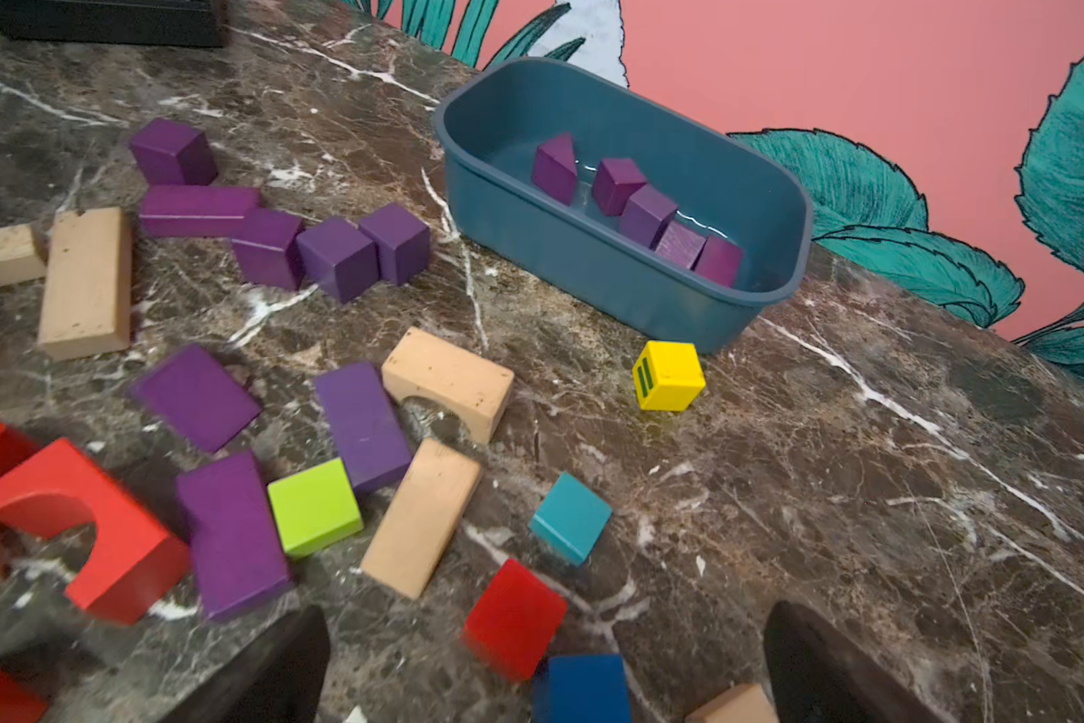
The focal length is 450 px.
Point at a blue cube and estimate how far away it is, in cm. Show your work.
Position in the image: (569, 520)
Edge pixels: (552, 548), (591, 491)
Size in the image = √((591 − 552)² + (548 − 491)²) = 69 px
Physical size ≈ 3.1 cm
Distance = focal length × physical size / size in the image = 450 × 3.1 / 69 = 20.2 cm
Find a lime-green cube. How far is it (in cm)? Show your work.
Position in the image: (313, 500)
Edge pixels: (300, 472), (327, 545)
Size in the image = √((327 − 300)² + (545 − 472)²) = 78 px
Physical size ≈ 3.1 cm
Distance = focal length × physical size / size in the image = 450 × 3.1 / 78 = 17.9 cm
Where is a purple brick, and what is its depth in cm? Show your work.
Position in the image: (236, 554)
Edge pixels: (209, 463), (252, 607)
Size in the image = √((252 − 209)² + (607 − 463)²) = 150 px
Physical size ≈ 5.9 cm
Distance = focal length × physical size / size in the image = 450 × 5.9 / 150 = 17.7 cm
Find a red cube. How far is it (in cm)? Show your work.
Position in the image: (520, 612)
Edge pixels: (480, 598), (549, 644)
Size in the image = √((549 − 480)² + (644 − 598)²) = 83 px
Physical size ≈ 3.0 cm
Distance = focal length × physical size / size in the image = 450 × 3.0 / 83 = 16.3 cm
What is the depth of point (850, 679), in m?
0.072
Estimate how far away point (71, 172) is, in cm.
28.4
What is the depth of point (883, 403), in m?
0.318
